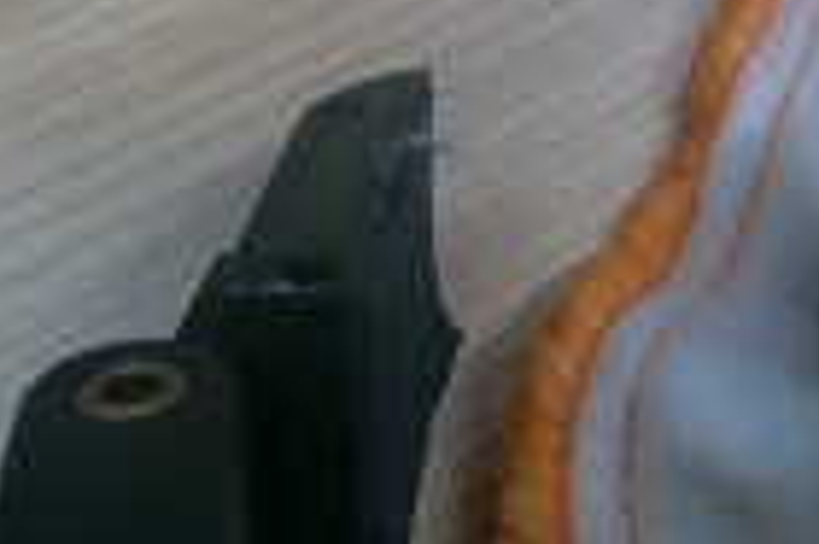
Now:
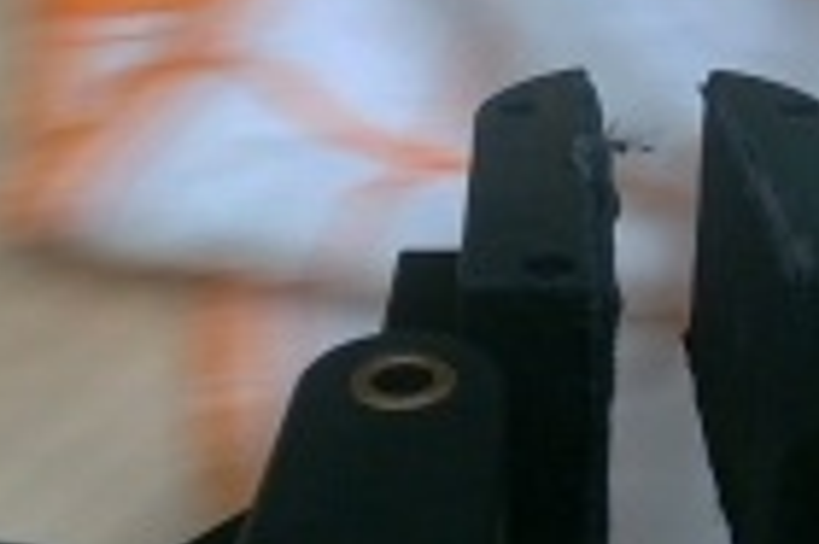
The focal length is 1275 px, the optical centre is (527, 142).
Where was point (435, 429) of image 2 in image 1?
on the gripper
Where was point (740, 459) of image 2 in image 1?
on the gripper
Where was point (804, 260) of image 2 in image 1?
on the gripper
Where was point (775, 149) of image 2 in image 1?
on the gripper
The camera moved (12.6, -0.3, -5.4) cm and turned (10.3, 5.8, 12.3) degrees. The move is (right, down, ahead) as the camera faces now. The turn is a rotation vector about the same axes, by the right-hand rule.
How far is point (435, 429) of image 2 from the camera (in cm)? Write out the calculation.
Same point in image 1: it moves with the camera, so can't triangulate
Depth by eye: about 6.9 cm
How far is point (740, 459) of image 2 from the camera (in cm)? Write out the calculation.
Same point in image 1: it moves with the camera, so can't triangulate
Depth by eye: about 8.7 cm
